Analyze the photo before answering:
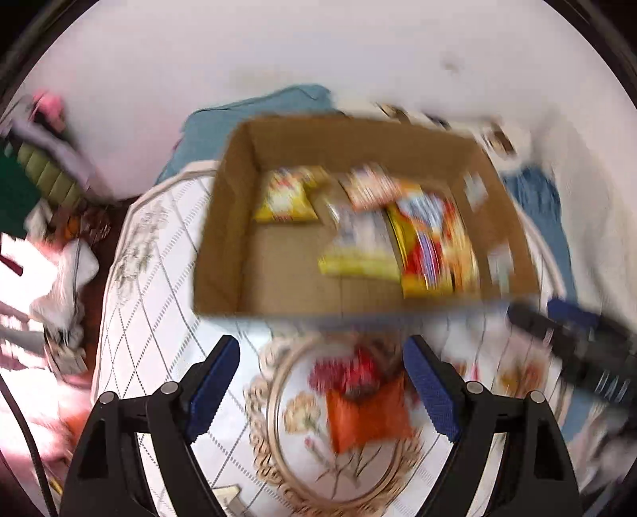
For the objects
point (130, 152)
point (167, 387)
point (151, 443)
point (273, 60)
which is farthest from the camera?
point (130, 152)

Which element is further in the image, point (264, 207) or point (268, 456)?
point (264, 207)

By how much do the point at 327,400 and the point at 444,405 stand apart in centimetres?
20.7

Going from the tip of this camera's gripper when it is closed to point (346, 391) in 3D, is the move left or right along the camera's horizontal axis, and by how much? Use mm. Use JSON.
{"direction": "right", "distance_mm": 29}

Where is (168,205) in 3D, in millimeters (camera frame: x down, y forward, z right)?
(-107, 347, -256)

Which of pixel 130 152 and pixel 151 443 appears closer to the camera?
pixel 151 443

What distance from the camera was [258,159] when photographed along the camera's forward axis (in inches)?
12.48

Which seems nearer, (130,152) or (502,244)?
(502,244)

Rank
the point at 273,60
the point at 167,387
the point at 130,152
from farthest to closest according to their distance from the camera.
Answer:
1. the point at 130,152
2. the point at 273,60
3. the point at 167,387

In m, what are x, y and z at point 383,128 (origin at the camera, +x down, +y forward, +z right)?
(-0.181, 0.272, 0.081)

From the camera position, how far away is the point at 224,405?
0.782ft

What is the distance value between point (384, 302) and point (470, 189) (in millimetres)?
216

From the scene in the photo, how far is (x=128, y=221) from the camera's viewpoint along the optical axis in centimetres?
39.9

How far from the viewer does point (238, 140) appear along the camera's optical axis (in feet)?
0.846

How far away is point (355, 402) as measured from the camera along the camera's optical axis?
0.236 metres

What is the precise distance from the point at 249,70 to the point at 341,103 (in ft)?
1.423

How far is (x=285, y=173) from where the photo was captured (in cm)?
32.8

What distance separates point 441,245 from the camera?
0.874 ft

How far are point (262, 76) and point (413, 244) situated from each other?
3.316ft

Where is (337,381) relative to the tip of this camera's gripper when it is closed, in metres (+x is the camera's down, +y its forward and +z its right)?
(0.091, 0.124, 0.019)

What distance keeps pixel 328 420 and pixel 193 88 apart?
1.287 meters

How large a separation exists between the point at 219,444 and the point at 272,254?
0.249 m

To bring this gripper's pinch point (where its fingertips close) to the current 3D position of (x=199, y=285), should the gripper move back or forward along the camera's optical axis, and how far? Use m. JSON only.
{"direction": "forward", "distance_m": 0.049}

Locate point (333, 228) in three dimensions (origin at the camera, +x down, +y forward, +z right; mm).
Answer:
(-52, 313, 17)

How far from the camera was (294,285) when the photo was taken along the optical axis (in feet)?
0.929

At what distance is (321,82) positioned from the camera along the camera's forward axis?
829 mm

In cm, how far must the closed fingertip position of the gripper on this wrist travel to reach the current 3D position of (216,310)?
11.8
